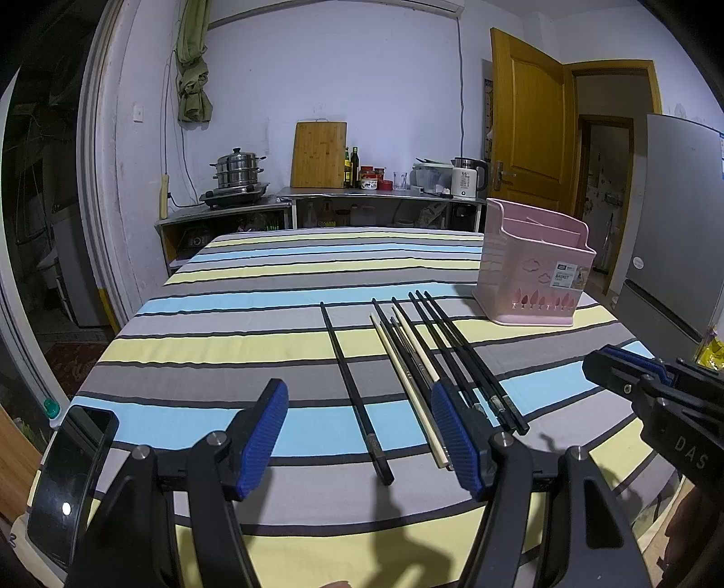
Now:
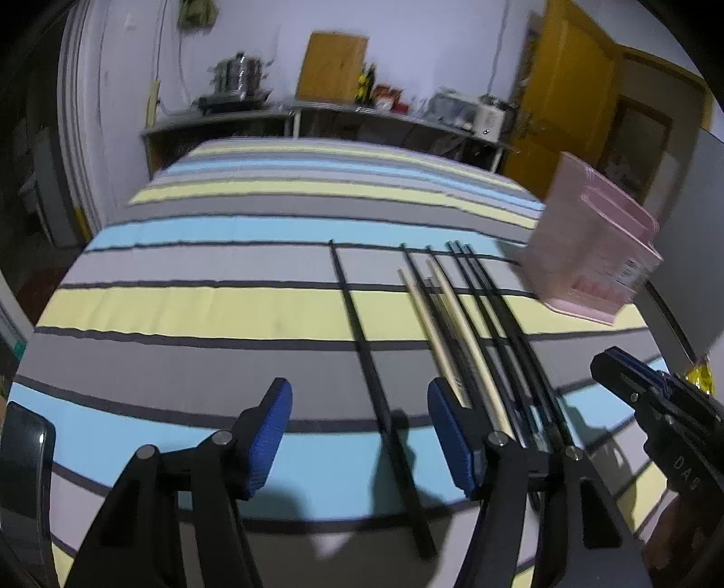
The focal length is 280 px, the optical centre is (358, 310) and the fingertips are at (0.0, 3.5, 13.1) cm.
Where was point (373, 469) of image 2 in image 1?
[348, 426]
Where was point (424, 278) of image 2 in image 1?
[388, 318]
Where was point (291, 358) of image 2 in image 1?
[295, 370]
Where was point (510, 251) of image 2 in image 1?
[466, 290]
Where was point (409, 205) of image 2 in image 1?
[383, 271]
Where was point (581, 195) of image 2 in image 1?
[501, 227]
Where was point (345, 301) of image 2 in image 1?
[331, 337]
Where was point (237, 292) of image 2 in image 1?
[259, 337]
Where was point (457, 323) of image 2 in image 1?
[411, 342]
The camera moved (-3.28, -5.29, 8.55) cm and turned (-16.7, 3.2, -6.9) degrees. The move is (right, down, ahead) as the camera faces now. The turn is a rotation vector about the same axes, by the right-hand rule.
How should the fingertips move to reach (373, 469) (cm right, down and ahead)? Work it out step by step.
Match in image 1: (348, 426)
Lens distortion: large, but it has little effect on this depth
Corrected for the turn = (348, 426) rotated by (16.7, -3.2, 6.9) degrees = (325, 336)
Parallax in y = 336 − 469 = -133 px
Pixels from centre = 336 − 310 = 26 px
Depth = (focal length × move down − pixels from centre × move ahead) / parallax = (280 × (-5.29) − 26 × 8.55) / (-133) = (-1481.2 − 222.3) / (-133) = -1703.5 / (-133) = 12.8 cm
Right of the camera ≈ 0.8 cm
Down from the camera ≈ 8.2 cm
Offset = (right, down, depth) − fingertips = (0.8, 8.2, 12.8) − (0.0, 3.5, 13.1) = (0.8, 4.7, -0.3) cm
Between the fingers? no
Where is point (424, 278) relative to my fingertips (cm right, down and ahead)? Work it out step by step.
Match in image 1: (388, 318)
Lens distortion: small
Corrected for the turn = (388, 318) rotated by (16.7, -3.2, 6.9) degrees = (377, 238)
Parallax in x = 377 − 424 = -47 px
Pixels from centre = 377 − 358 = 19 px
Depth = (focal length × move right − pixels from centre × move ahead) / parallax = (280 × (-3.28) − 19 × 8.55) / (-47) = (-918.4 − 162.45) / (-47) = -1080.85 / (-47) = 23.0 cm
Right of the camera ≈ 5.6 cm
Down from the camera ≈ -2.7 cm
Offset = (right, down, depth) − fingertips = (5.6, -2.7, 23.0) − (0.0, 3.5, 13.1) = (5.6, -6.2, 9.9) cm
Between the fingers? no
